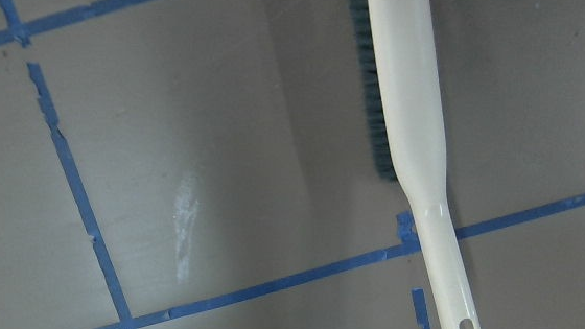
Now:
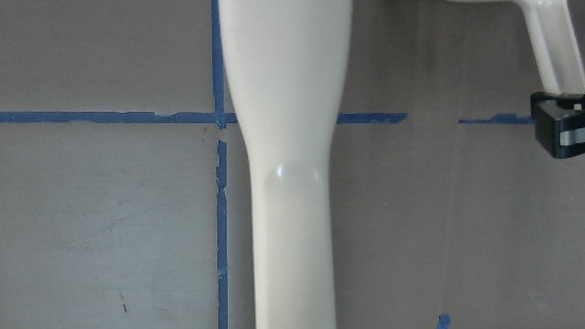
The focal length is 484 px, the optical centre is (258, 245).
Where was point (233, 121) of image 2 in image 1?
[38, 31]
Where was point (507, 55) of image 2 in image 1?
out of view
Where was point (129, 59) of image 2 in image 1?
out of view
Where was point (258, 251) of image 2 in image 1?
moved
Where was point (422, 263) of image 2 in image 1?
[351, 152]
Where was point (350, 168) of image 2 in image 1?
[212, 49]
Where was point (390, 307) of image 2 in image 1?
[326, 222]
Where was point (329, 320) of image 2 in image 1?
moved
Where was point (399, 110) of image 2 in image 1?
out of view
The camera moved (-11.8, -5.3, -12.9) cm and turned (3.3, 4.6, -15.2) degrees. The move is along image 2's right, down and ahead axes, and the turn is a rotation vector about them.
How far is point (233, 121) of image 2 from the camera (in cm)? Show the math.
Match in image 1: (38, 31)
Lens distortion: small
Corrected for the turn = (38, 31) rotated by (-3.3, -4.6, 15.2) degrees = (58, 1)
Disparity in x = 58 - 233 = -175 px
Pixels from centre = 58 - 258 = -200 px
Depth = (focal length × move right - pixels from centre × move ahead) / disparity = (484 × (-11.8) - (-200) × (-12.9)) / (-175) = (-5711.2 - 2580) / (-175) = -8291.2 / (-175) = 47.4 cm
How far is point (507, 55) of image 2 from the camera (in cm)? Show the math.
Match in image 1: out of view, so can't triangulate
Depth by eye ≈ 47.0 cm
